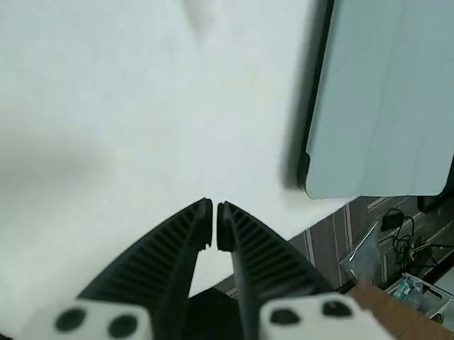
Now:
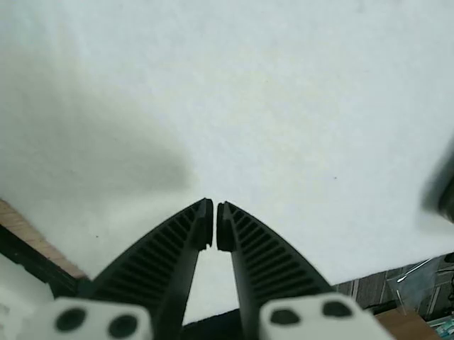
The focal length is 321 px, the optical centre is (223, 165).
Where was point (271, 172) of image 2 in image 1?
[144, 190]
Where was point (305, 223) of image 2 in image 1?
hidden
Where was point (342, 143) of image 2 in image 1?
[198, 152]
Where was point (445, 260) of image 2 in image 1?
[381, 229]
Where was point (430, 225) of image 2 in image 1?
[298, 199]
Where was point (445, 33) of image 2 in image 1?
[250, 53]
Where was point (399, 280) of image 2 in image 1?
[350, 259]
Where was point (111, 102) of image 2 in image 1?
out of view
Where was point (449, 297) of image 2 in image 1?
[396, 262]
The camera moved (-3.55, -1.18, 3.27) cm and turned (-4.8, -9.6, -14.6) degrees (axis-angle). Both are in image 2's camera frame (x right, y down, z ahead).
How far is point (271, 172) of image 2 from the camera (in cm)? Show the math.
In image 1: (144, 190)
Lens distortion: small
Corrected for the turn = (144, 190) rotated by (4.8, 9.6, 14.6) degrees = (199, 150)
Shift in x = 199 − 271 = -72 px
Pixels from centre = 199 − 223 = -24 px
Depth = (focal length × move right − pixels from centre × move ahead) ÷ shift = (321 × (-3.55) − (-24) × 3.27) ÷ (-72) = (-1139.55 − (-78.48)) ÷ (-72) = -1061.07 ÷ (-72) = 14.7 cm
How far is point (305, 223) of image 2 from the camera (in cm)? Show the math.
In image 1: hidden, so can't triangulate
Depth by eye ≈ 16.4 cm
